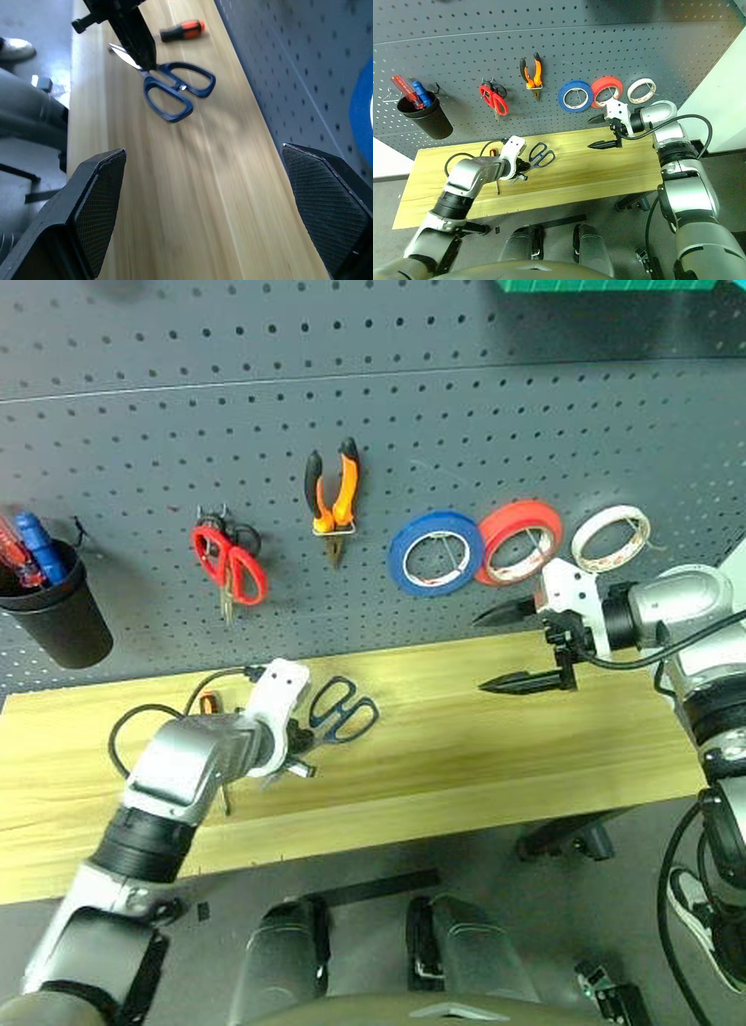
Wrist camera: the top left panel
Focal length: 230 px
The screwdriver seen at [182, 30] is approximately 3 cm in width.
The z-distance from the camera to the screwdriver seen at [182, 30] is 42 cm.
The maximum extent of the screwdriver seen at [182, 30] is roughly 8 cm.
